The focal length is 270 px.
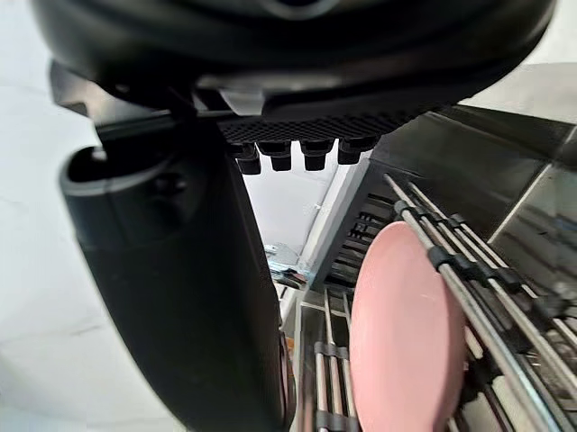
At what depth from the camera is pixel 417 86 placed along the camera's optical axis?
0.05 metres

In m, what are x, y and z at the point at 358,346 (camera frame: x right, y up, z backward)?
(0.075, -0.150, -0.316)

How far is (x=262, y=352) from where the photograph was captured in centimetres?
6.5

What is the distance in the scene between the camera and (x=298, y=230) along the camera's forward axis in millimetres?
578

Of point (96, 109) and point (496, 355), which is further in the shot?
point (496, 355)

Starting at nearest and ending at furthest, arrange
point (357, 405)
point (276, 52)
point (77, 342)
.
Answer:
1. point (276, 52)
2. point (357, 405)
3. point (77, 342)

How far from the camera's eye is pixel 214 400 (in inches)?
2.37

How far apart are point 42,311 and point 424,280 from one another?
2.899 ft

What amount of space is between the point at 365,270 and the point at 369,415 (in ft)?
0.48

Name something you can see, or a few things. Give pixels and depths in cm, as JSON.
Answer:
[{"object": "dish", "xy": [405, 333], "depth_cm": 25.0}]

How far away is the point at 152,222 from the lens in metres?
0.04

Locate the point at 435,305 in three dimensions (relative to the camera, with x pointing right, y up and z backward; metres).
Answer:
(0.102, -0.062, -0.194)

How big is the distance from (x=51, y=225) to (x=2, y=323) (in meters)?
0.38

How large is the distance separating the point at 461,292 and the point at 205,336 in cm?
15.4

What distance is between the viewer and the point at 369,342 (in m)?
0.30

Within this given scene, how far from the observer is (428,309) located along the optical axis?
0.21 metres

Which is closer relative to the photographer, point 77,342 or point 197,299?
point 197,299

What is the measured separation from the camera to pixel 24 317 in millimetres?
682
